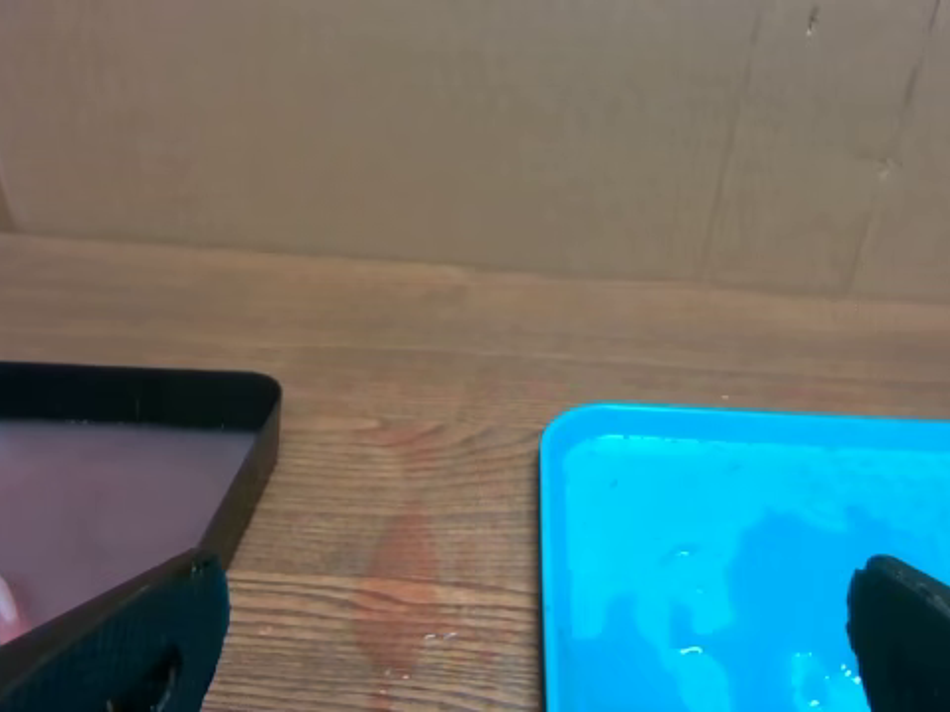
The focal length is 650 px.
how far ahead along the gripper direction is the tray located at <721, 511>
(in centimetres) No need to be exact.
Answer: Close to 20cm.
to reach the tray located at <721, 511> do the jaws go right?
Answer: yep
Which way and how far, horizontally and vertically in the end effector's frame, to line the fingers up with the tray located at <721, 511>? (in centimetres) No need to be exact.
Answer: The gripper should go 10cm to the right and 15cm down.
